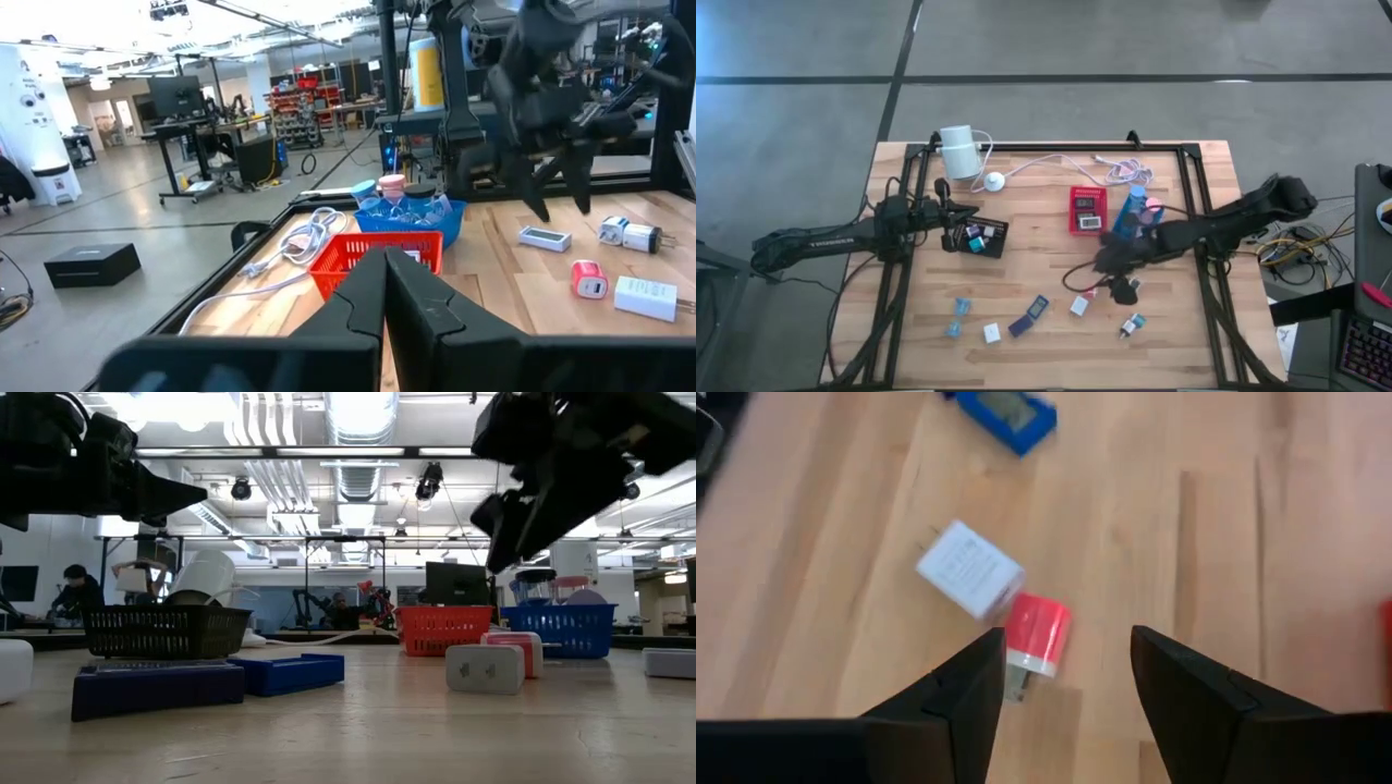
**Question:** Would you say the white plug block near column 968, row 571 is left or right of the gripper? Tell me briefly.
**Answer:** left

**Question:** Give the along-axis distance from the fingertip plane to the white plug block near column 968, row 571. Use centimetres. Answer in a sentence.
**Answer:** The white plug block near column 968, row 571 is 7.8cm ahead.

